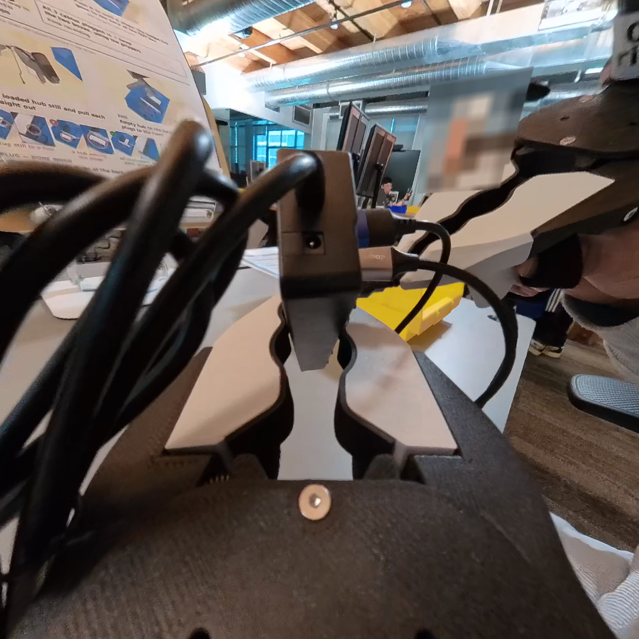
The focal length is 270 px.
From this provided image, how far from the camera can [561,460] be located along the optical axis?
114.3 cm

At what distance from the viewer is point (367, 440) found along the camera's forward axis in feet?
0.227

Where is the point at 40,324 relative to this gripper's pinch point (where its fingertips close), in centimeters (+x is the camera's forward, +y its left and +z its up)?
(20.1, 35.8, -1.6)

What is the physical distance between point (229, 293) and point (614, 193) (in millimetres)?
500

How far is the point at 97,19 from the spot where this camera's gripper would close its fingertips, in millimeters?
536

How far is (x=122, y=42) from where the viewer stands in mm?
375

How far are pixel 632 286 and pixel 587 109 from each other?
0.100 m

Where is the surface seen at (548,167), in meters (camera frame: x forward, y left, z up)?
(0.141, -0.121, 0.080)

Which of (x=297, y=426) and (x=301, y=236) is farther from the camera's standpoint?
(x=297, y=426)

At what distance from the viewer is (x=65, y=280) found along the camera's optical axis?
473 millimetres

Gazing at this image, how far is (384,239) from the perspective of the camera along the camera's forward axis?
3.71 inches

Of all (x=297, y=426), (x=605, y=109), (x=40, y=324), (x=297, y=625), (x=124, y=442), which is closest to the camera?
(x=297, y=625)

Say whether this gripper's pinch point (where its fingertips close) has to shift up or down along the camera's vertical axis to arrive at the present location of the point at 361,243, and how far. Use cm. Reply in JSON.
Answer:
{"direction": "up", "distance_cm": 1.7}

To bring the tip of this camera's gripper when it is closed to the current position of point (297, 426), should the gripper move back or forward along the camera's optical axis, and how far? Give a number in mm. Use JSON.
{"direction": "forward", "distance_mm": 102}

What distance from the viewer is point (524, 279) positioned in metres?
0.146

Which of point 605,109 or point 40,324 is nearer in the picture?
point 605,109

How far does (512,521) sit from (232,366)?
77mm

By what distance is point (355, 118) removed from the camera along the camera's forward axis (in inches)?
42.49

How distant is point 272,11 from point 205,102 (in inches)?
153.74

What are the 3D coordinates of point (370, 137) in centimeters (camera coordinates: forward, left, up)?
(128.4, -24.5, 87.2)

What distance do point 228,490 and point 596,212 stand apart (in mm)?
157

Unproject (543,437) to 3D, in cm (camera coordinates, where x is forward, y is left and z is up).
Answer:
(124.8, -104.5, -55.1)

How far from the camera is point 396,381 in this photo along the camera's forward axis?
81mm

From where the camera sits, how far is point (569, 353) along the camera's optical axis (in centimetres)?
203.1

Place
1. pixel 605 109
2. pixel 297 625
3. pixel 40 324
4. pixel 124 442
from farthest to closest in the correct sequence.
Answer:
pixel 40 324, pixel 605 109, pixel 124 442, pixel 297 625

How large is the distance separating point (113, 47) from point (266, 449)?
0.565 m

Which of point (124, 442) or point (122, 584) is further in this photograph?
point (124, 442)
